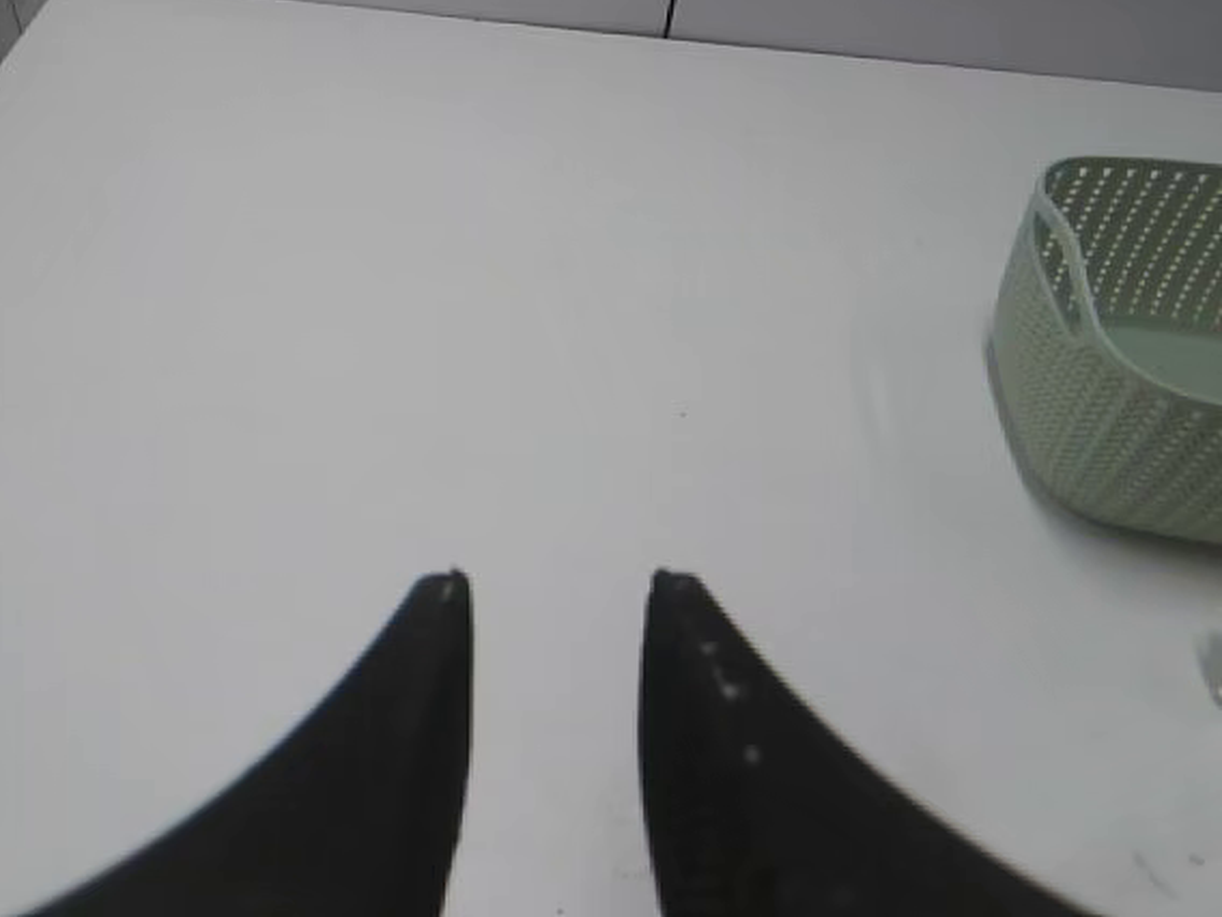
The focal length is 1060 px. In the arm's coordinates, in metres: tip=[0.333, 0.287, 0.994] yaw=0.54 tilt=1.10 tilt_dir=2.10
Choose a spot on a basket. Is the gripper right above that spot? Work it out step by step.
Basket: at (1117, 382)
Where the gripper would land: below the picture
Gap right in the picture ≈ 0.182 m
Gap up in the picture ≈ 0.169 m
Picture right, in the arm's axes = (cos(yaw), sin(yaw)) = (cos(0.54), sin(0.54)) = (0.858, 0.514)
Picture up, in the arm's axes = (-sin(yaw), cos(yaw)) = (-0.514, 0.858)
Move = gap right · picture right + gap up · picture up = 0.182 · (0.858, 0.514) + 0.169 · (-0.514, 0.858) = (0.069, 0.239) m
New position = tip + move = (0.333, 0.287) + (0.069, 0.239) = (0.402, 0.526) m
Length of the move = √(0.069² + 0.239²) = 0.249 m
Lined up (within 0.02 m)? 0.249 ≥ 0.02, so no
